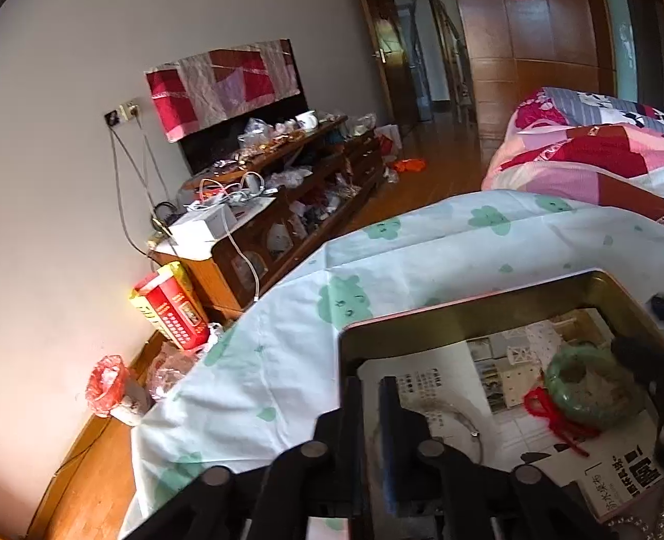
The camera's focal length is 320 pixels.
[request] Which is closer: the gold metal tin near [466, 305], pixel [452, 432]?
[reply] Pixel [452, 432] is the nearer one.
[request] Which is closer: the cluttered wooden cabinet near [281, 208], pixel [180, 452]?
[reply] Pixel [180, 452] is the nearer one.
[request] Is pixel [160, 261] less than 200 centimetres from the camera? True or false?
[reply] True
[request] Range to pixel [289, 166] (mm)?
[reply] The depth is 1573 millimetres.
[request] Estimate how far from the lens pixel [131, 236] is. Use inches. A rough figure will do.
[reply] It's roughly 46 inches from the lens.
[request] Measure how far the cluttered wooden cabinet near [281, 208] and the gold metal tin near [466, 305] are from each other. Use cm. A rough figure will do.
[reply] Estimated: 120 centimetres.
